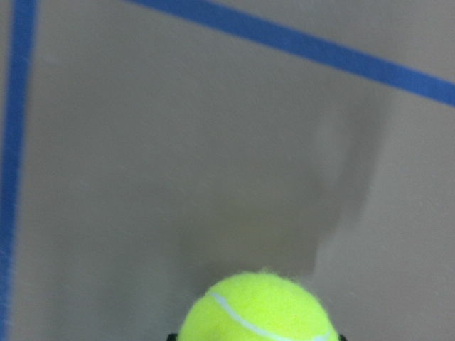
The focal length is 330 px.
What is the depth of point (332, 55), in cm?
15.0
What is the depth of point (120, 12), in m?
0.14
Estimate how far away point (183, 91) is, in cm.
15.0
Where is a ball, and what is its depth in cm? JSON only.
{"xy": [250, 305], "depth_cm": 13.5}
